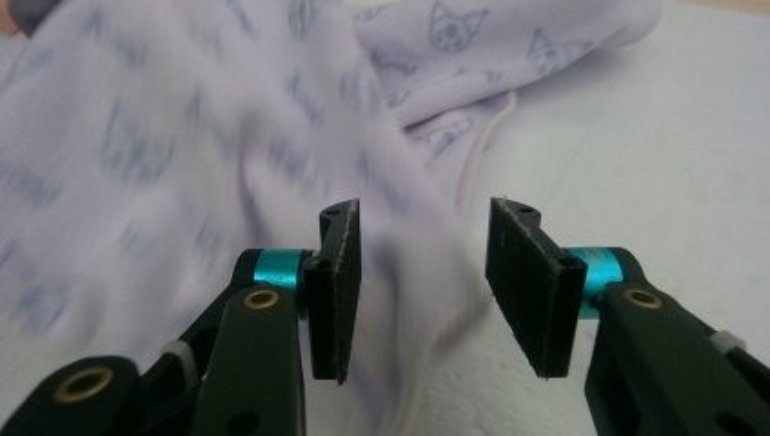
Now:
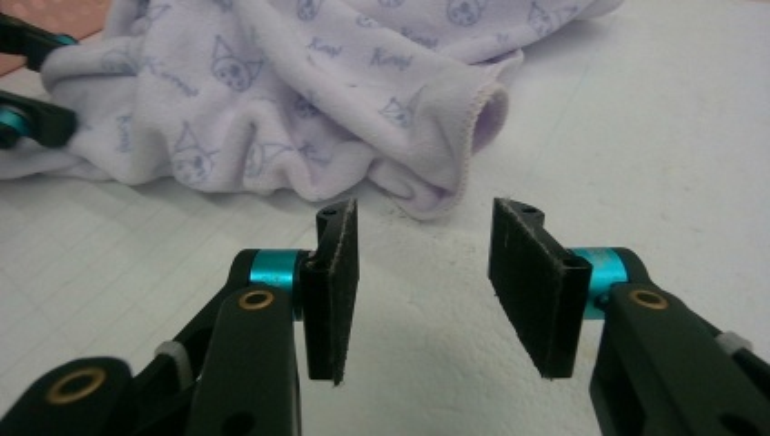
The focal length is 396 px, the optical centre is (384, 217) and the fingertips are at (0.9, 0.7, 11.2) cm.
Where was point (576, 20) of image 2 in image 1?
[592, 52]
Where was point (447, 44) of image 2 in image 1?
[428, 73]
